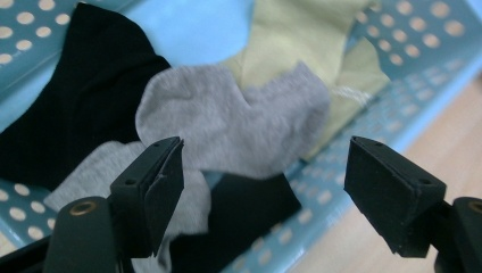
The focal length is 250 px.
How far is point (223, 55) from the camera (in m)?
0.20
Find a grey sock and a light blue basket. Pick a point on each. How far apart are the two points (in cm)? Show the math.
Grey sock: pixel (248, 133), depth ≈ 17.6 cm
Light blue basket: pixel (424, 33), depth ≈ 17.9 cm
Gap in the image plane ≈ 14.9 cm
Depth gap = 17.9 - 17.6 = 0.3 cm
Distance = √(gap in the image plane² + depth gap²) = √(14.9² + 0.3²) = 14.9 cm
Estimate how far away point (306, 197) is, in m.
0.15
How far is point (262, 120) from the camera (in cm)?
17.6
